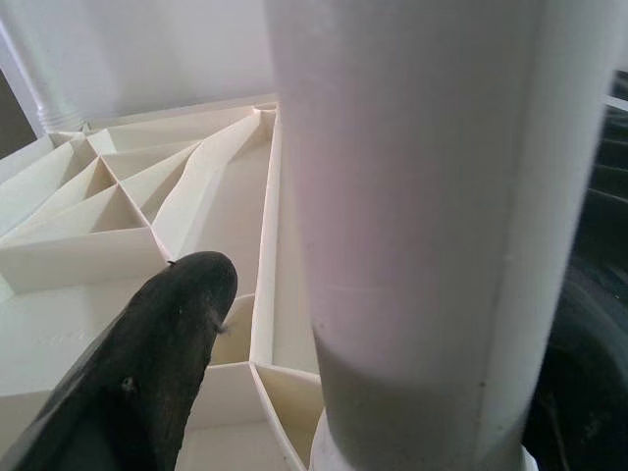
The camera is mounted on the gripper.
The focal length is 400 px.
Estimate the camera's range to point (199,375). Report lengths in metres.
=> Approximately 0.076 m.
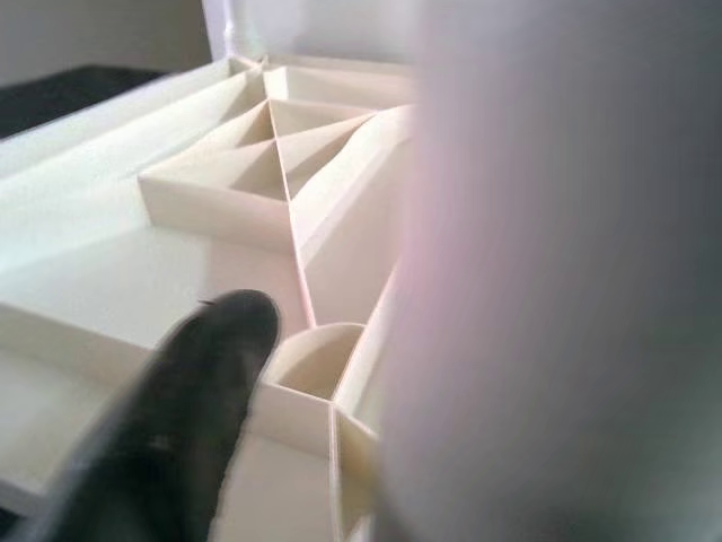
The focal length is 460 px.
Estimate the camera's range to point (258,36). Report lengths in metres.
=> Approximately 0.488 m.
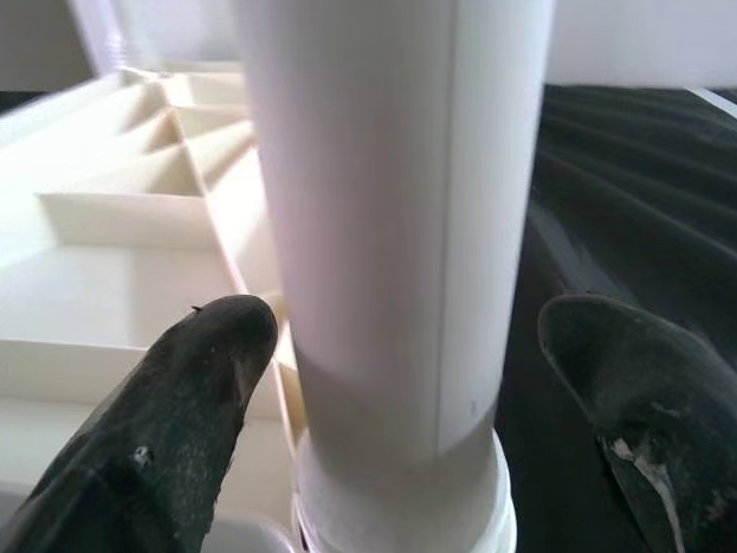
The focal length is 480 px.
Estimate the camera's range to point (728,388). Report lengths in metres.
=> Approximately 0.064 m.
